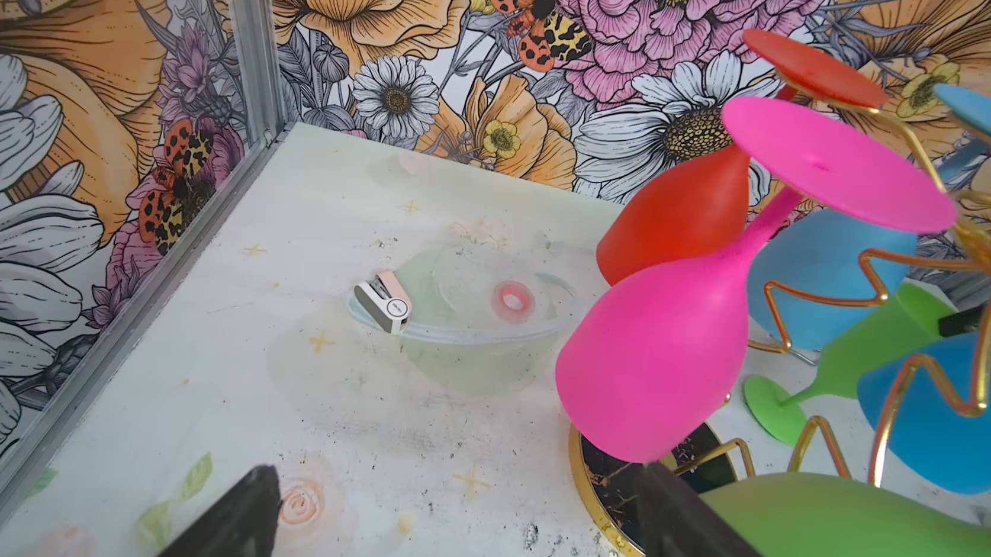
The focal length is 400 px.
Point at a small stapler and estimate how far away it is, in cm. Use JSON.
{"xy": [381, 296], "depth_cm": 41.0}
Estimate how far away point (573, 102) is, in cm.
56.9
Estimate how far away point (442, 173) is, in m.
0.601
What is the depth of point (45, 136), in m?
0.303
